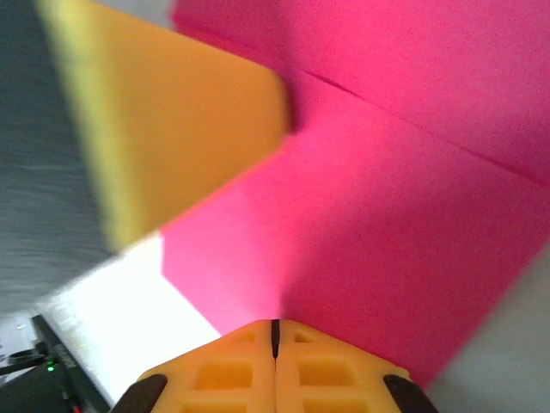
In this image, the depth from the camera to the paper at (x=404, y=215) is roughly 6 cm.
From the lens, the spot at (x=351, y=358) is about 7 cm away.
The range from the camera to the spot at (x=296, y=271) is 8 cm.
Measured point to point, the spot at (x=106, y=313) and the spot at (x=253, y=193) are 17 cm apart.
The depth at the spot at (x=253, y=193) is 9 cm.
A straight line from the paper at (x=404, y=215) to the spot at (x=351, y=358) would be 3 cm long.
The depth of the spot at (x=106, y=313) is 21 cm.
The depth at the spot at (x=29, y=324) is 44 cm.
